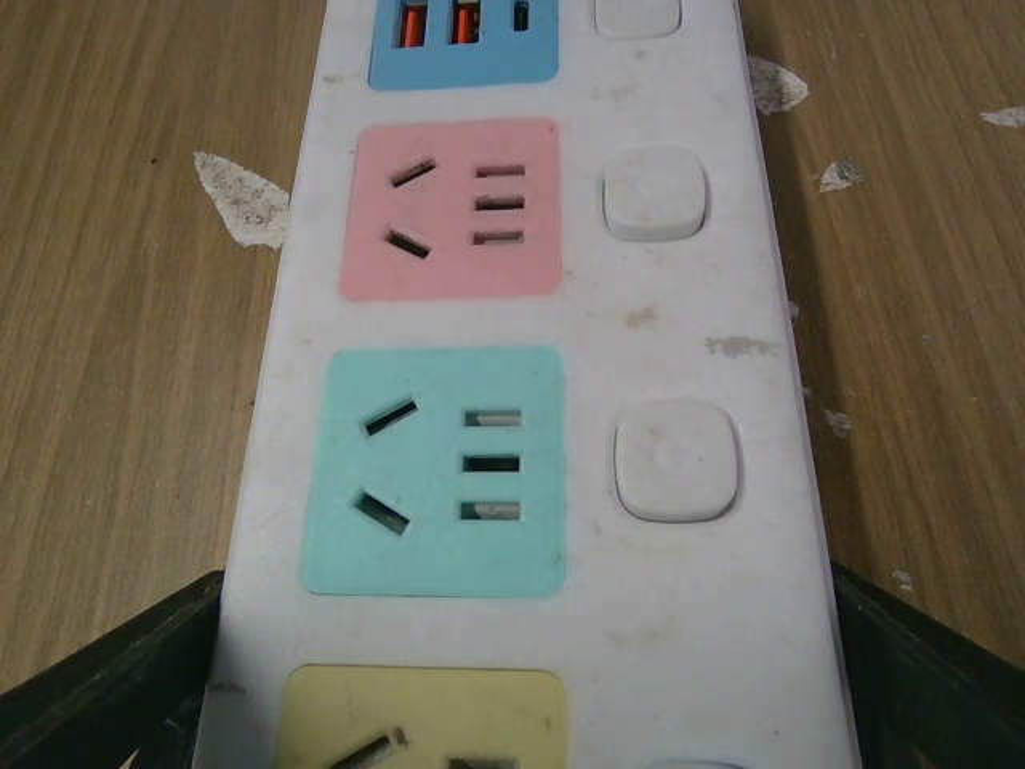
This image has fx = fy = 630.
With columns numbered from the right edge, is the column shift that would bring the rounded-square white button seen at (678, 460) to the centre negative or positive?

positive

In a left-right mirrored copy of the photo, which side of the rounded-square white button seen at (678, 460) is the pink outlet square seen at (457, 201) on, right or left?

right

If a slot were just wide enough for the pink outlet square seen at (457, 201) to pass through, could the rounded-square white button seen at (678, 460) pass through it too?

yes

If y counts upward from the bottom of the image, does max(y of the rounded-square white button seen at (678, 460), y of the pink outlet square seen at (457, 201)) equal the y of the rounded-square white button seen at (678, 460)?

no

